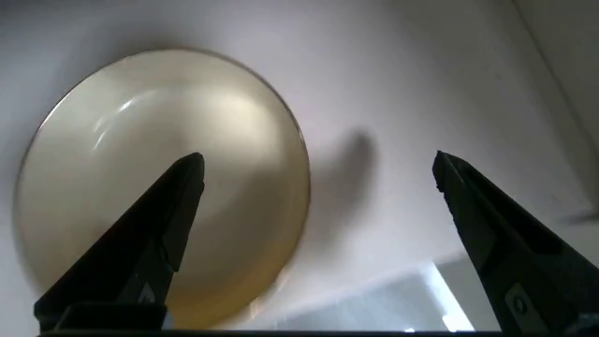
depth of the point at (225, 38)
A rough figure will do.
202 mm
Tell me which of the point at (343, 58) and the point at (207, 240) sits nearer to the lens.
the point at (207, 240)
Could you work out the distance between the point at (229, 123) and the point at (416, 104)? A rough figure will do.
110 mm
